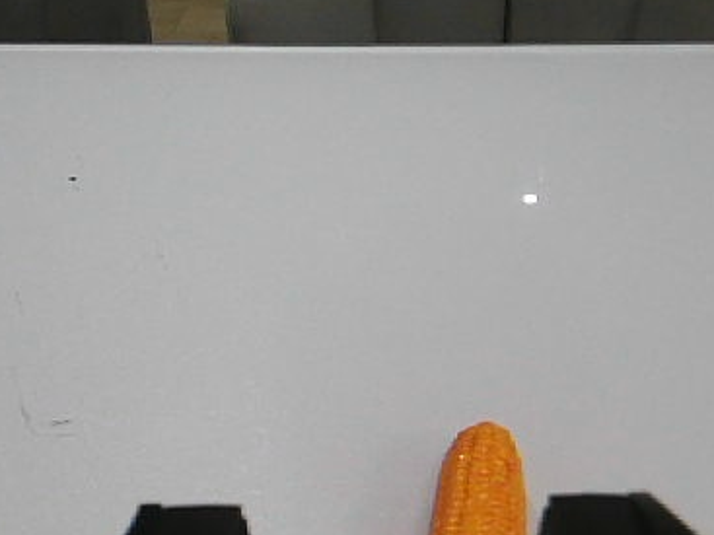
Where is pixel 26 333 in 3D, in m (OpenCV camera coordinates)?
(-0.190, 0.038, 0.554)

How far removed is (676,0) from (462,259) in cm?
38.2

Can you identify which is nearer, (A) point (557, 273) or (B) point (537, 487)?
(B) point (537, 487)

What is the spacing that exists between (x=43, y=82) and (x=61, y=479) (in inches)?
15.61

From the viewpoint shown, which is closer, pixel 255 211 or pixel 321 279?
pixel 321 279

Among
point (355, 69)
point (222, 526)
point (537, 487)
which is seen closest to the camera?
point (222, 526)

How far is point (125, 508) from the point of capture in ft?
1.501

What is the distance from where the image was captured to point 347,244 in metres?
0.599

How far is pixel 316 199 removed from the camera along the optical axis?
63.5 centimetres

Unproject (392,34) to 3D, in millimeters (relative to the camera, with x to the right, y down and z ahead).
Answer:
(34, -222, 926)

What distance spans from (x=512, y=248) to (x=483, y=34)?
40.7 centimetres

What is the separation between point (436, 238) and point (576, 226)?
88mm

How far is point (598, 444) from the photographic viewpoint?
47.2 centimetres

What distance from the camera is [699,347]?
1.698 feet

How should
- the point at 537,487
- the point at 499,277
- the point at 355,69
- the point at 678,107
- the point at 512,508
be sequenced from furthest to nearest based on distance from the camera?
the point at 355,69 → the point at 678,107 → the point at 499,277 → the point at 537,487 → the point at 512,508

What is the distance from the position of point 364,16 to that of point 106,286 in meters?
0.442

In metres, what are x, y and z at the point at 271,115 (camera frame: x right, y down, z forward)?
(-0.063, -0.112, 0.714)

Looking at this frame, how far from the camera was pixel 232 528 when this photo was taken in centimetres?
10.4

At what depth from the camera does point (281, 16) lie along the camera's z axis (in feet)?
2.836

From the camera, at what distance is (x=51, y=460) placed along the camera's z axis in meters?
0.482

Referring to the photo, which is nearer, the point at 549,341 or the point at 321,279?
the point at 549,341

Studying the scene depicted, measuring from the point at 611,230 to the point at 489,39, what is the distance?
0.396 m

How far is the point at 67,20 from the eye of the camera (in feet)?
3.430
